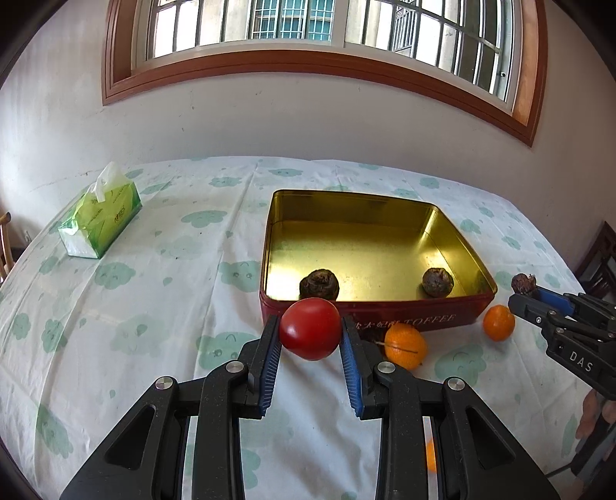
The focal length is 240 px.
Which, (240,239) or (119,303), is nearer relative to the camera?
(119,303)

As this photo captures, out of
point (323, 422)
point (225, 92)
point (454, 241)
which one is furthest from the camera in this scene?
point (225, 92)

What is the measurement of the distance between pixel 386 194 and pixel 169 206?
1.296 feet

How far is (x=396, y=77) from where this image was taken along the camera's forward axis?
0.463 m

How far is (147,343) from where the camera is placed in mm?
169

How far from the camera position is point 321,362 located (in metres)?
0.181

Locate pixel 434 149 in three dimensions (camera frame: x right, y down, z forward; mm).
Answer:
(390, -346, 604)

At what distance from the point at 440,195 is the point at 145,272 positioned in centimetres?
57.2

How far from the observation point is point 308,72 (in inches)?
18.47

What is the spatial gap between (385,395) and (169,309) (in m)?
0.210

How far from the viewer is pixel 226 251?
0.268m

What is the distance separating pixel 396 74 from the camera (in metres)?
0.458

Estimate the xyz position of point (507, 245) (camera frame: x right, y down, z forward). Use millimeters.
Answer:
(399, -30, 354)

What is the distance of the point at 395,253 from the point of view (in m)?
0.295

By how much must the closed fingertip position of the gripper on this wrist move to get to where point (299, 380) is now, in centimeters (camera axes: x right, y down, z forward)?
(-0.7, 5.9, 3.6)

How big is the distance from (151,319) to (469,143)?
0.898 m

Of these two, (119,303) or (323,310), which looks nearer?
(323,310)

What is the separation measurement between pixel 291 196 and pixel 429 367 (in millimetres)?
250

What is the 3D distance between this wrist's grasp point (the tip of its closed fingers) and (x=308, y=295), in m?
0.084

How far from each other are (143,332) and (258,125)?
593mm

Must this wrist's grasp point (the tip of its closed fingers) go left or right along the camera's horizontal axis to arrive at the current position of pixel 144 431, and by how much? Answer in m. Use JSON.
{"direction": "left", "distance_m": 0.051}

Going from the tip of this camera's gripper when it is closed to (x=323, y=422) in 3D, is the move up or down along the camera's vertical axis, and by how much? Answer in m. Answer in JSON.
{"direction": "down", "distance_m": 0.082}

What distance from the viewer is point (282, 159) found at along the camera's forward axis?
0.503 metres

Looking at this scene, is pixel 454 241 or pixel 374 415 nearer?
pixel 374 415

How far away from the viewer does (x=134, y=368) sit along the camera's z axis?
148mm

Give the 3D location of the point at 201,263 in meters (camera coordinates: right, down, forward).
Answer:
(-0.124, 0.003, 0.250)

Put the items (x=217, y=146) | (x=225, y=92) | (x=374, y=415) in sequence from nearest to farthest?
(x=374, y=415) → (x=225, y=92) → (x=217, y=146)
